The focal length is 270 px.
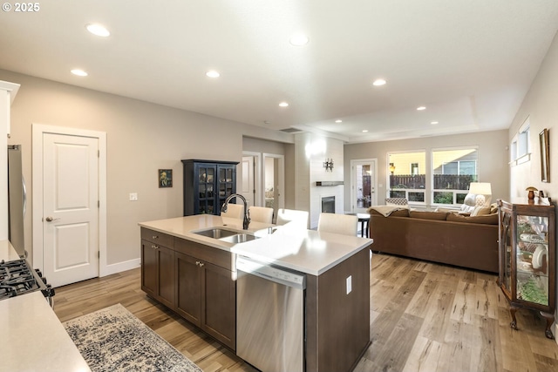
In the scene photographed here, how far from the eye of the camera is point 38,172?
3.36 meters

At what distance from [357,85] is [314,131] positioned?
12.5ft

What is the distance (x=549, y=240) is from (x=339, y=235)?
1.87 metres

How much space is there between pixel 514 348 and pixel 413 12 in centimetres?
287

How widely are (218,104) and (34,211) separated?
9.50 ft

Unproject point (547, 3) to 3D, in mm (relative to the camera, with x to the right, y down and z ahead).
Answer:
(1959, -1331, 1944)

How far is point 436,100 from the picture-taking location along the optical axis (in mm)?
4367

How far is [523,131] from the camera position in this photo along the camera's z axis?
179 inches

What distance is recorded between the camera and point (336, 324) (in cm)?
176

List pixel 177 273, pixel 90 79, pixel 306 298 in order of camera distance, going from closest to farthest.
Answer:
pixel 306 298 < pixel 177 273 < pixel 90 79

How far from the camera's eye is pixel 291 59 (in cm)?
286

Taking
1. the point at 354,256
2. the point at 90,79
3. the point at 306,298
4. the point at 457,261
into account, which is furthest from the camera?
the point at 457,261

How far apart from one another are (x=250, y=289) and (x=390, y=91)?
3.45m

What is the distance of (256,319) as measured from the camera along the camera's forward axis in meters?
1.85

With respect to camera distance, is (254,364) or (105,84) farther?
(105,84)

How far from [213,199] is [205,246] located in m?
2.73

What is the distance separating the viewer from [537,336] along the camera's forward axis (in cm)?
241

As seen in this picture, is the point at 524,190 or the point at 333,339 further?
the point at 524,190

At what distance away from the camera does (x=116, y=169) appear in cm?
402

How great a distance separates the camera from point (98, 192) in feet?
12.7

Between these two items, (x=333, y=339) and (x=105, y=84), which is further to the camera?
(x=105, y=84)

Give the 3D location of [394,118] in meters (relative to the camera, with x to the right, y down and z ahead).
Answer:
(2.62, -1.52, 6.04)

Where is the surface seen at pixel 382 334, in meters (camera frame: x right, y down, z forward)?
(0.95, 1.36, 2.44)
